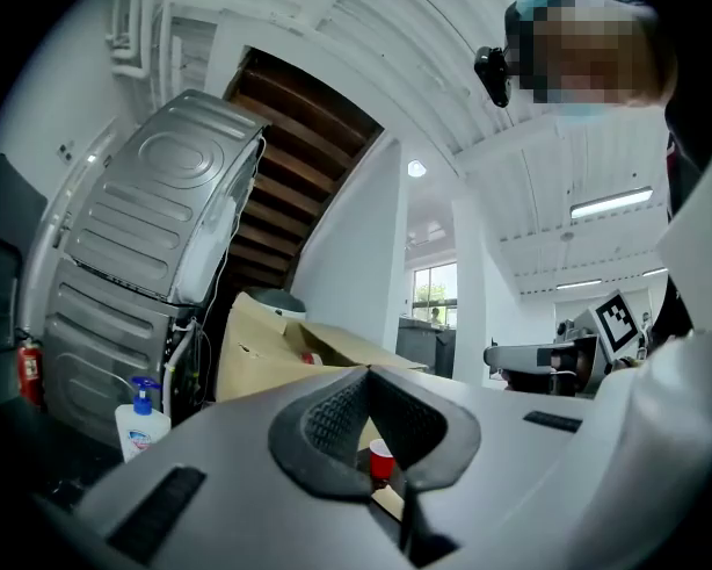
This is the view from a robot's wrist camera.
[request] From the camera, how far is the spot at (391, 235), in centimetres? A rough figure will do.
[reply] Maybe 94 cm.
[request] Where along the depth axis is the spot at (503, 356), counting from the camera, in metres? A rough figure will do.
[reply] I'd say 0.15 m.
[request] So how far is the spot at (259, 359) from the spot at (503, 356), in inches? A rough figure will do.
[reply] Best guess: 15 in.
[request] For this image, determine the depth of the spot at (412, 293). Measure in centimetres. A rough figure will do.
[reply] Depth: 520 cm.
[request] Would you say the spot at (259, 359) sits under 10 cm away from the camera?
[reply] no
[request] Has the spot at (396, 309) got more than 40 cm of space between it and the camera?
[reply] yes
